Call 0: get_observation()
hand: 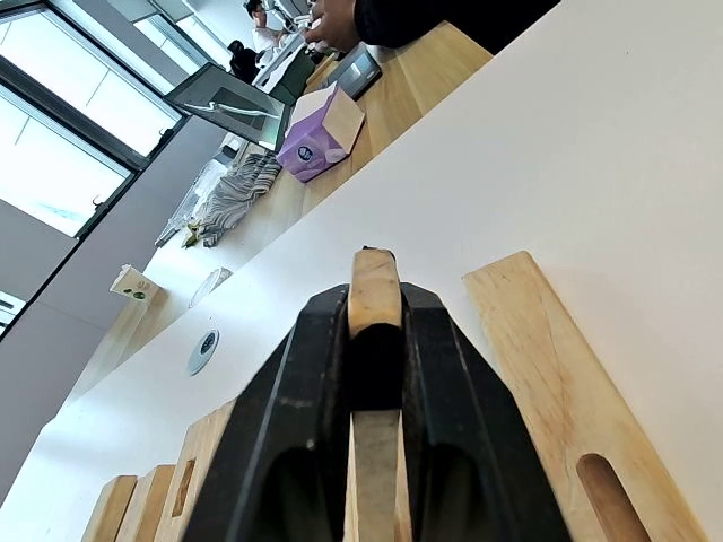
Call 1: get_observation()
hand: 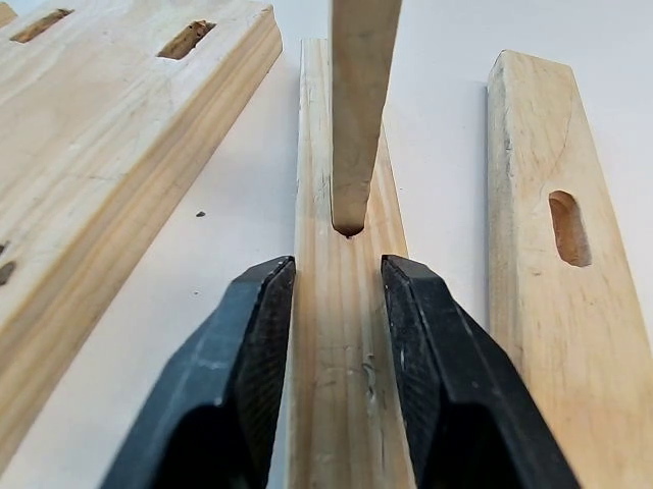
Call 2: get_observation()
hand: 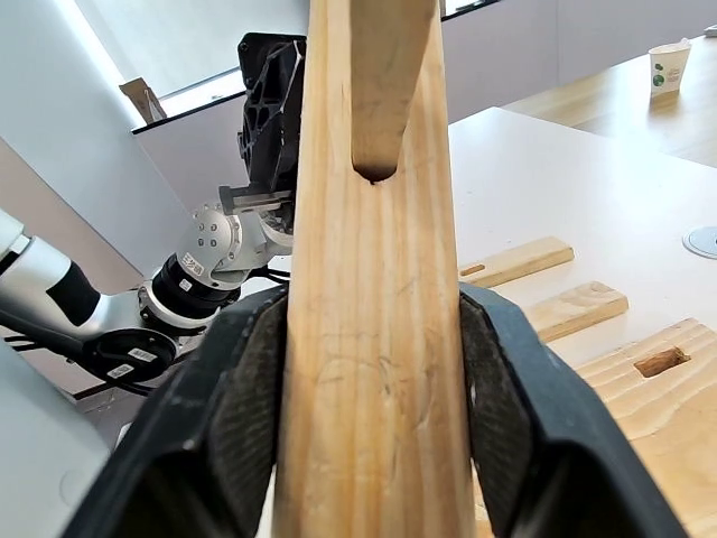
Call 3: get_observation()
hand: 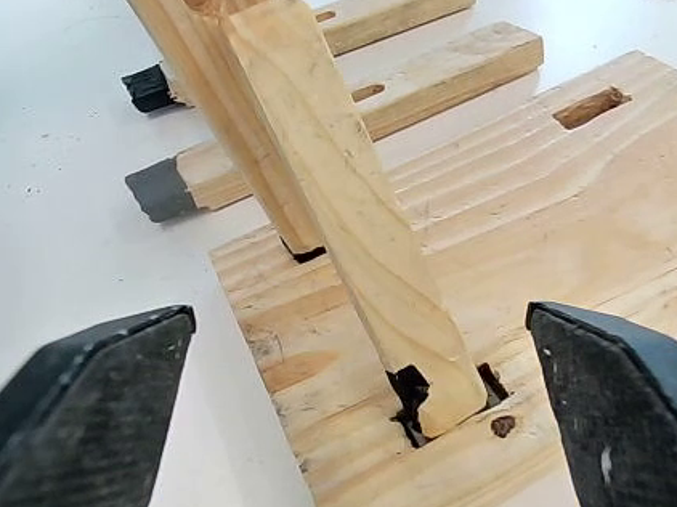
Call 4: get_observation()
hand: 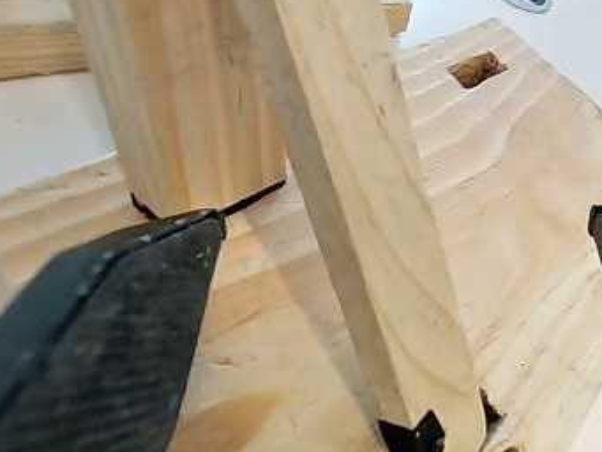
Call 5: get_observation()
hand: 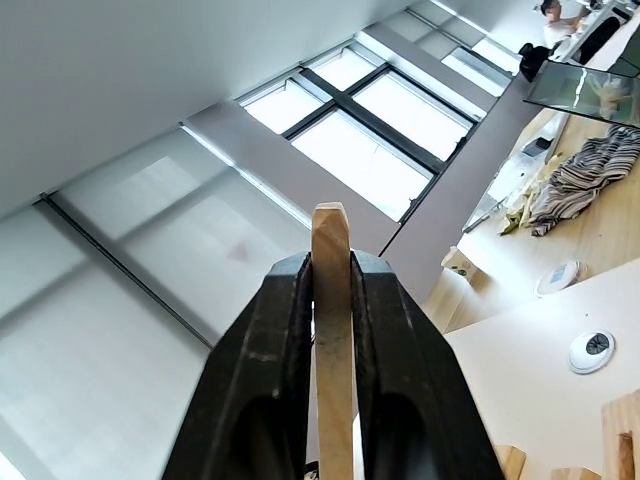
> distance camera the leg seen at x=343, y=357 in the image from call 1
8.7 centimeters.
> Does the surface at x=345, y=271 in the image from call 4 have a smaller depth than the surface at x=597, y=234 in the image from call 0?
Yes.
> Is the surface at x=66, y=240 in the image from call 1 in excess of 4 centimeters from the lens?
Yes.
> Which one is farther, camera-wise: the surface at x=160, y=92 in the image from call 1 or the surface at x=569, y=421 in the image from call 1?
The surface at x=160, y=92 in the image from call 1.
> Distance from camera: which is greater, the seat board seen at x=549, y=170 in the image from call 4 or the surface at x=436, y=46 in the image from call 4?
The surface at x=436, y=46 in the image from call 4.
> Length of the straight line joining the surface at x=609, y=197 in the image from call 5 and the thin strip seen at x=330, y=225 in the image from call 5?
65.4 centimeters.
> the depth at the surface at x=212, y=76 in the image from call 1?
13.7 centimeters.
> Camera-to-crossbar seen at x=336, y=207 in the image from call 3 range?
13.0 centimeters.
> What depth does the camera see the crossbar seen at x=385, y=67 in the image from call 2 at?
6.6 centimeters.
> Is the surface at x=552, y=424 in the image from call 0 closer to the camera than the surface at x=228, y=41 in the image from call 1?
Yes.
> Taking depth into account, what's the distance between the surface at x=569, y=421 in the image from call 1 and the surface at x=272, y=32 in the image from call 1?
21.5 centimeters.
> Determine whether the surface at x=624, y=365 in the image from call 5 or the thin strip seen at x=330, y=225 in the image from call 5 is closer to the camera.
The thin strip seen at x=330, y=225 in the image from call 5.
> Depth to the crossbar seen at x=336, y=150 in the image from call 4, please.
9.6 centimeters.
